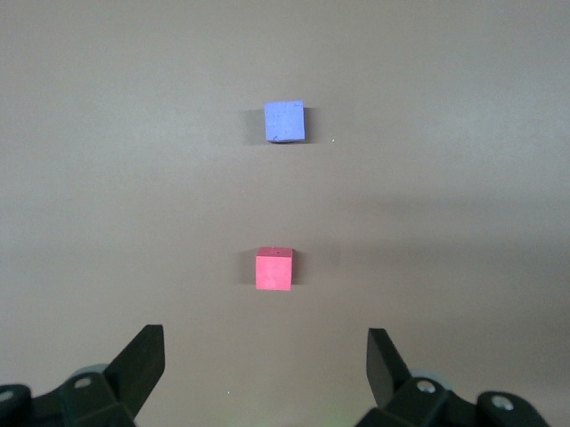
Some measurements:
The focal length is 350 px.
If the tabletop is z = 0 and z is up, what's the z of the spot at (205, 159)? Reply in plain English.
Its height is 0.0 centimeters.
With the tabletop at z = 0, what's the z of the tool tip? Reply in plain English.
I'd estimate 46.6 centimeters.
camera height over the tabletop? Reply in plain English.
The camera is at 61.7 centimeters.
